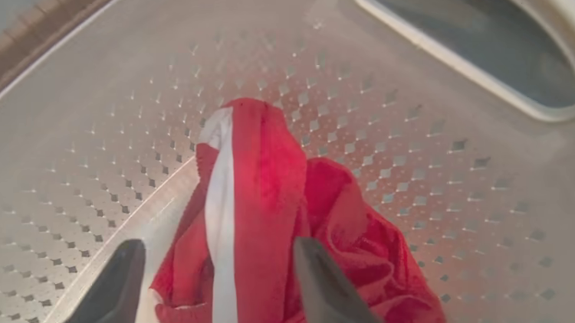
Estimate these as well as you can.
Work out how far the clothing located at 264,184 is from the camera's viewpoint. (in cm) about 16.6 centimeters
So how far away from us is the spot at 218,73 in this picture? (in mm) about 188 millimeters
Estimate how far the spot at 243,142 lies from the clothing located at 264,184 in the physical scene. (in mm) about 21 millimeters
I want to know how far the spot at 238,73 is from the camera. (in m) about 0.192 meters
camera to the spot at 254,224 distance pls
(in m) about 0.159 meters
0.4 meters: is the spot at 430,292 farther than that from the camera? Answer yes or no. no
